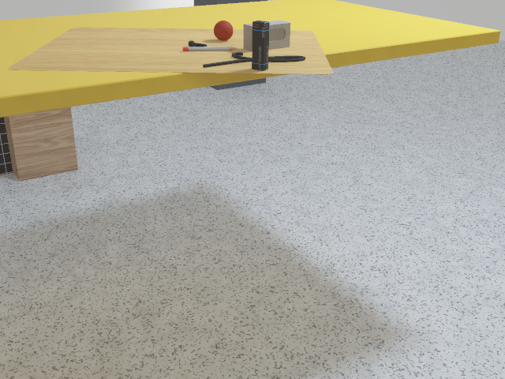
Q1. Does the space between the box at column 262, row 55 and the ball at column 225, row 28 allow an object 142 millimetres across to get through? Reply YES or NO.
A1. YES.

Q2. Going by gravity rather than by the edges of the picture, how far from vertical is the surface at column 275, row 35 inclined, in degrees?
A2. 0°.

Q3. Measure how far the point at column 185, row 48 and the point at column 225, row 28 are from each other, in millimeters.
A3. 118 millimetres.

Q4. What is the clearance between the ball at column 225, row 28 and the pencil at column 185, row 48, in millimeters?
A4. 78 millimetres.

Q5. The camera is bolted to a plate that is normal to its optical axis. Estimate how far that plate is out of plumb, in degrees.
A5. 25°.

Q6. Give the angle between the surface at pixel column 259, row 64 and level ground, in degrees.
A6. 90°.

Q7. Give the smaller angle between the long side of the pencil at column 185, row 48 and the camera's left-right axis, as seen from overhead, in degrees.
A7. 6°.

